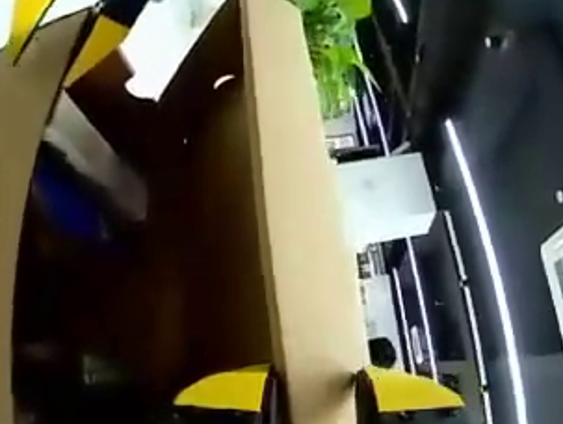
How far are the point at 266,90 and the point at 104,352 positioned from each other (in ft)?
0.56

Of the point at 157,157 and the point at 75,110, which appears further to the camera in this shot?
the point at 157,157

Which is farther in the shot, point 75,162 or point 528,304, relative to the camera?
point 528,304

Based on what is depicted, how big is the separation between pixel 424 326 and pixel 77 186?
561.8 cm

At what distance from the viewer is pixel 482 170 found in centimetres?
355.8

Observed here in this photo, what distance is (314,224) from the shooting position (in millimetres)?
142

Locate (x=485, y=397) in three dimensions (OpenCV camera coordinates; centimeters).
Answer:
(239.4, 224.2, 382.9)

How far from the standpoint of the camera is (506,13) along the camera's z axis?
2.56 meters

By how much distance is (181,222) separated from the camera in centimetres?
28.5

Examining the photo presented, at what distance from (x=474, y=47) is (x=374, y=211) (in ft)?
8.51

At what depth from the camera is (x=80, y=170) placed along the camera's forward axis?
0.716 ft

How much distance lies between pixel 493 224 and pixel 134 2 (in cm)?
395.9

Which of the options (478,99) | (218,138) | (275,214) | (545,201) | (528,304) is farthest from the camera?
(478,99)

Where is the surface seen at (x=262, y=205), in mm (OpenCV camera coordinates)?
(-6, -2, 135)

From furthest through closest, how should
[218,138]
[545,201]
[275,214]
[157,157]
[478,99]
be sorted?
[478,99]
[545,201]
[157,157]
[218,138]
[275,214]

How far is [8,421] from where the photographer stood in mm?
95

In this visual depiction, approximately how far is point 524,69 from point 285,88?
3.23m

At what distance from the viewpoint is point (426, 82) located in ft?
14.04

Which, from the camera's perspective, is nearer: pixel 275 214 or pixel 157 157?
pixel 275 214

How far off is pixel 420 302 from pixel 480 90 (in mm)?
3113

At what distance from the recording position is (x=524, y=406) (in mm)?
2998

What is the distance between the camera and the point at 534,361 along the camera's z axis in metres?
2.88

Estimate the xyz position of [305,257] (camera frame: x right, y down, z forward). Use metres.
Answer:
(0.008, 0.016, 0.133)
